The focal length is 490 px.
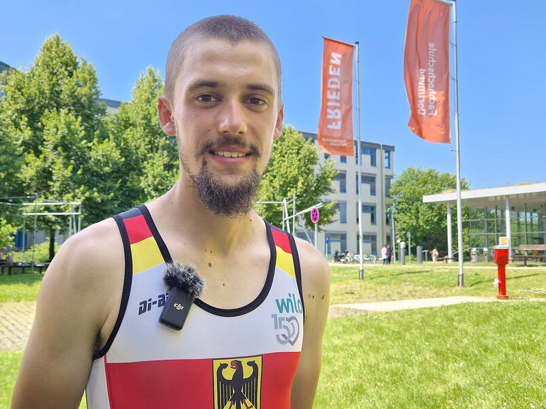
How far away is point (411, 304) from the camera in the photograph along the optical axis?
40.1 ft

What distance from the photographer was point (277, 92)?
1713mm

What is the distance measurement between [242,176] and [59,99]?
3251 cm

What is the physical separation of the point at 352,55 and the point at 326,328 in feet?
43.2

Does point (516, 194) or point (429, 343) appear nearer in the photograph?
point (429, 343)

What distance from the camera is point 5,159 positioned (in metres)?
20.3

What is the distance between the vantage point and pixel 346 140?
19.1 meters

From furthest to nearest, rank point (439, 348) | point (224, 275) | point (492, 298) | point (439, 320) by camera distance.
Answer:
point (492, 298) > point (439, 320) > point (439, 348) > point (224, 275)

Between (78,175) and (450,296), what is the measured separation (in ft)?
72.2

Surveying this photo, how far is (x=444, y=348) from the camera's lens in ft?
23.3

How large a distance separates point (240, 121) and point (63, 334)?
786 millimetres

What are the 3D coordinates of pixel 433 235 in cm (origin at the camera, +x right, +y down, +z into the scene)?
(1942, 378, 6125)

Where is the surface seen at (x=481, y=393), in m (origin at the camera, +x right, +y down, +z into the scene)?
(2.12, 1.93, 5.15)

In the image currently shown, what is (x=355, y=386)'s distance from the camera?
18.8 feet

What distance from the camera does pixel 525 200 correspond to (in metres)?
35.3

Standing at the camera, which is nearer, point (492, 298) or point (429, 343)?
point (429, 343)

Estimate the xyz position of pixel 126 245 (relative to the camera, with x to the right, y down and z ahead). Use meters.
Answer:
(-0.44, 0.12, 1.45)

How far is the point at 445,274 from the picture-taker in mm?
19824

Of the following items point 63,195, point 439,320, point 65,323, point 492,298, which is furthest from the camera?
point 63,195

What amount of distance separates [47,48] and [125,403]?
35.6 meters

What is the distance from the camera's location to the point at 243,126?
58.3 inches

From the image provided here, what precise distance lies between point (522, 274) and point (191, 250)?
1957 cm

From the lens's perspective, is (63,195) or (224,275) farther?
(63,195)
